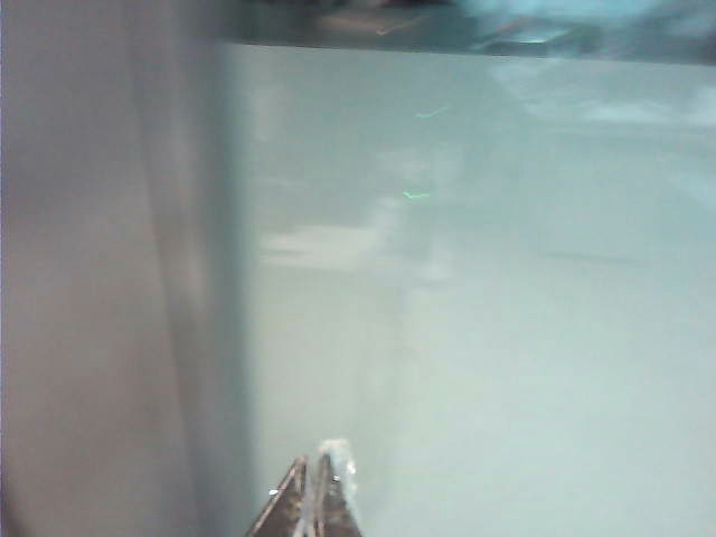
| farther target (the point at [550, 345], the point at [507, 480]) | The point at [507, 480] |
| the point at [441, 352] distance to camera | 0.452m |
| spatial distance the point at [441, 352] to the point at [265, 81] | 0.267m |
| the point at [527, 232] range from camera | 0.395m |
| the point at [621, 266] camera range | 0.394m |
| the point at [265, 81] depth estimate | 0.370m |
